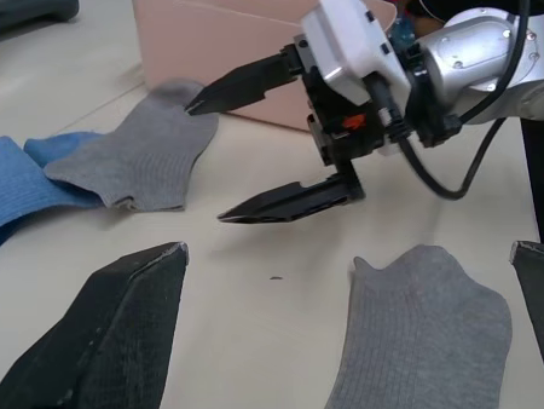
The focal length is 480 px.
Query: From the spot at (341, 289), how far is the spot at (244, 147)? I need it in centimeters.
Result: It comes to 17.7 cm.
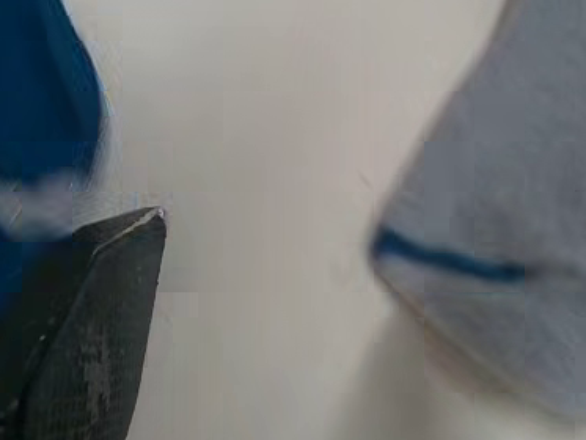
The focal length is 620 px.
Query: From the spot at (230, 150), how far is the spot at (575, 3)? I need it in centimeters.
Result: It comes to 14.1 cm.
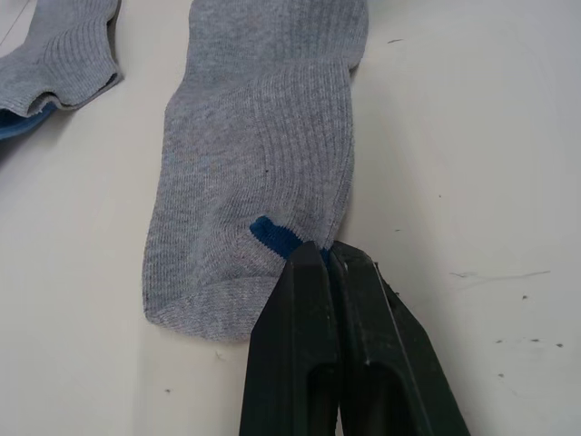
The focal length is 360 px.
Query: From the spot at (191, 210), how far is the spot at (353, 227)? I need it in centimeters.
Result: It comes to 5.5 cm.
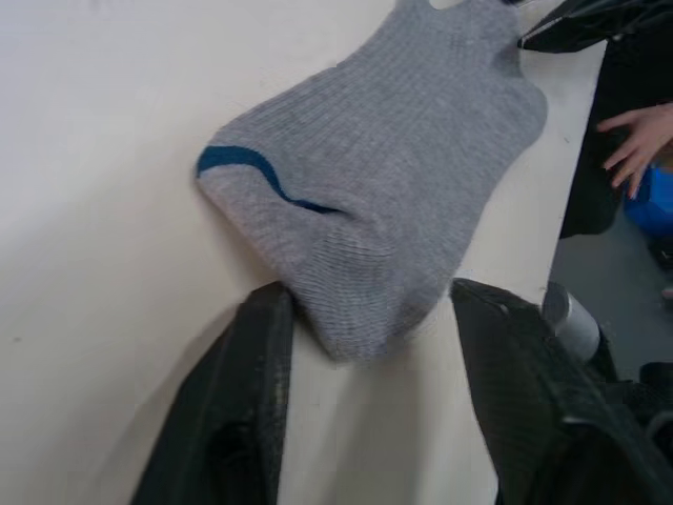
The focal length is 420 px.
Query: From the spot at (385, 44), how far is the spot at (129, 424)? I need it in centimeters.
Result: It comes to 14.1 cm.
